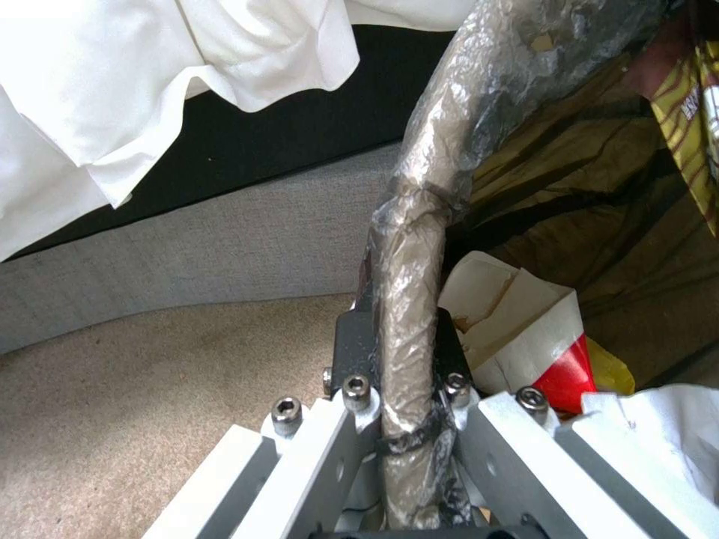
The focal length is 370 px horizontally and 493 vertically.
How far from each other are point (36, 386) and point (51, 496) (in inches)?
6.18

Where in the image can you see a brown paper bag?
(569, 225)

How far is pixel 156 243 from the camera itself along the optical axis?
1.689 ft

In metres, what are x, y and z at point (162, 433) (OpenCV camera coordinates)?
(-0.263, 0.163, 0.486)

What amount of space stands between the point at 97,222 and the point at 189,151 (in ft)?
0.561

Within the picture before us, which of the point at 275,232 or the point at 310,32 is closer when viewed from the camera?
the point at 310,32

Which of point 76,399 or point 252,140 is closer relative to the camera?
point 252,140

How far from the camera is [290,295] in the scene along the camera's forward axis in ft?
1.898

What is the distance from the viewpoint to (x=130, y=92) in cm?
28.2

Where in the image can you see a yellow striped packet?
(688, 120)

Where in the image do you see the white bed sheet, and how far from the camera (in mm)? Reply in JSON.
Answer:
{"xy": [149, 81], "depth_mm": 290}

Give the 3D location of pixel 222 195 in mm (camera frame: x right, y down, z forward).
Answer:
(-172, -73, 461)

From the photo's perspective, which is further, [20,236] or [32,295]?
[32,295]

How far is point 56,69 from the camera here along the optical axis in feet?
0.814

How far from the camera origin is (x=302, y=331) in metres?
0.547

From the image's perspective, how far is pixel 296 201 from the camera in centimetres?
47.7

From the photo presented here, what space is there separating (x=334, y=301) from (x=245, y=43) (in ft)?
1.072

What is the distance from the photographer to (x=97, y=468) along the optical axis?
1.545ft

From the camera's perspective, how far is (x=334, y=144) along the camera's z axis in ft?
1.411

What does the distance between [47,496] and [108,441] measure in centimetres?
7.7
